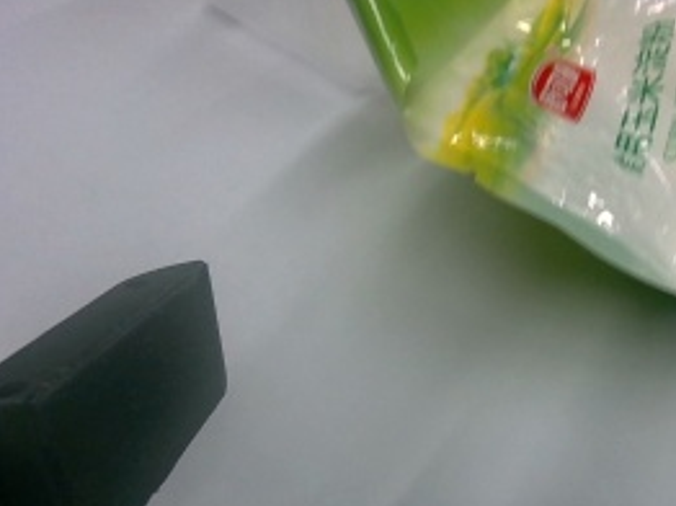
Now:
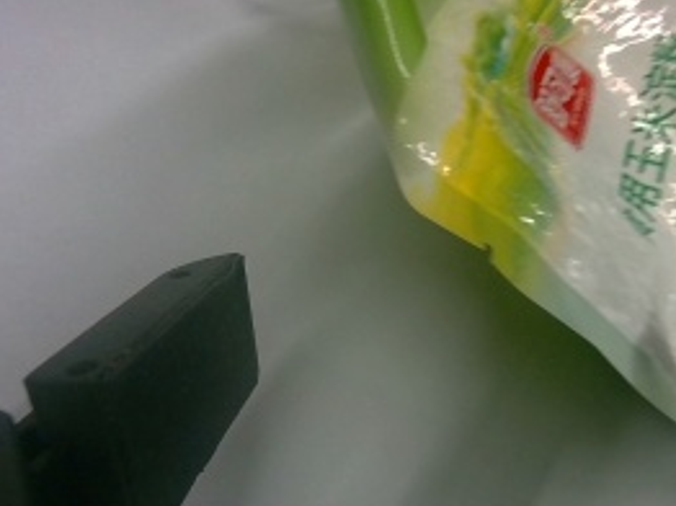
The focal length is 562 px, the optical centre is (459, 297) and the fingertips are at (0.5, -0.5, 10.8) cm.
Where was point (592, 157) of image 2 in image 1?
[589, 126]
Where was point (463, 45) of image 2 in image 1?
[475, 70]
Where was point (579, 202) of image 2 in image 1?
[574, 157]
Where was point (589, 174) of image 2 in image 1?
[586, 138]
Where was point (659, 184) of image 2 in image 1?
[650, 134]
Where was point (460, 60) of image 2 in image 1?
[471, 79]
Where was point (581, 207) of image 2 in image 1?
[575, 160]
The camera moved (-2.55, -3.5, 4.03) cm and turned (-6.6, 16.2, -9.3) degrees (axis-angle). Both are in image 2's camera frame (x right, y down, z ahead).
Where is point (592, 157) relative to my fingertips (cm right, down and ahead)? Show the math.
Same point in image 1: (589, 126)
Lens distortion: small
Without the rotation = (589, 126) rotated by (6.6, -16.2, 9.3) degrees = (462, 70)
Disparity in x = 462 - 592 = -130 px
Pixels from centre = 462 - 459 = 3 px
Depth = (focal length * move right - pixels from centre * move ahead) / disparity = (562 * (-2.55) - 3 * 4.03) / (-130) = (-1433.1 - 12.09) / (-130) = -1445.19 / (-130) = 11.1 cm
Right of the camera = (x - centre x) * depth / focal length = (592 - 459) * 11.1 / 562 = 2.6 cm
Down from the camera = (y - centre y) * depth / focal length = (157 - 297) * 11.1 / 562 = -2.8 cm
Offset = (right, down, depth) - fingertips = (2.6, -2.8, 11.1) - (0.5, -0.5, 10.8) = (2.1, -2.3, 0.3) cm
Between the fingers? no
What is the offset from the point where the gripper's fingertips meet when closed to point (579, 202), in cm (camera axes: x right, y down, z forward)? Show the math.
Same point in image 1: (574, 157)
Lens distortion: small
Without the rotation = (574, 157) rotated by (6.6, -16.2, 9.3) degrees = (442, 98)
Disparity in x = 442 - 579 = -137 px
Pixels from centre = 442 - 459 = -17 px
Depth = (focal length * move right - pixels from centre * move ahead) / disparity = (562 * (-2.55) - (-17) * 4.03) / (-137) = (-1433.1 - (-68.51)) / (-137) = -1364.59 / (-137) = 10.0 cm
Right of the camera = (x - centre x) * depth / focal length = (579 - 459) * 10.0 / 562 = 2.1 cm
Down from the camera = (y - centre y) * depth / focal length = (202 - 297) * 10.0 / 562 = -1.7 cm
Offset = (right, down, depth) - fingertips = (2.1, -1.7, 10.0) - (0.5, -0.5, 10.8) = (1.6, -1.2, -0.8) cm
Between the fingers? maybe
